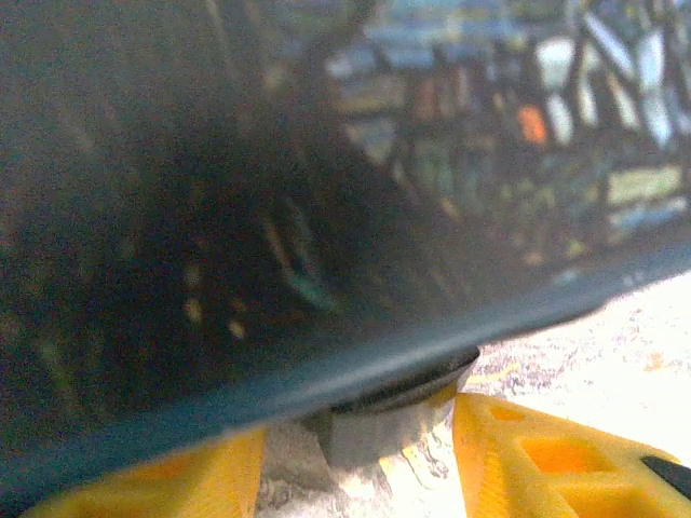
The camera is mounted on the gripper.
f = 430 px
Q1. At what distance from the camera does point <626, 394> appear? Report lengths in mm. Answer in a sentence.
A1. In camera coordinates, point <626, 394> has a depth of 125 mm.

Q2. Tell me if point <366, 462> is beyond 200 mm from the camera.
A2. Nope

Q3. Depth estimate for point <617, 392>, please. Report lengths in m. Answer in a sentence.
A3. Point <617, 392> is at a depth of 0.124 m.

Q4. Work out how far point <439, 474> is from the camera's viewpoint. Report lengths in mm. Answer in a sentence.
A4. The depth of point <439, 474> is 106 mm.

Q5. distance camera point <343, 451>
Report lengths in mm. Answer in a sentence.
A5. Measured from the camera, point <343, 451> is 87 mm away.

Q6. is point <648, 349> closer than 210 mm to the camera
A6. Yep

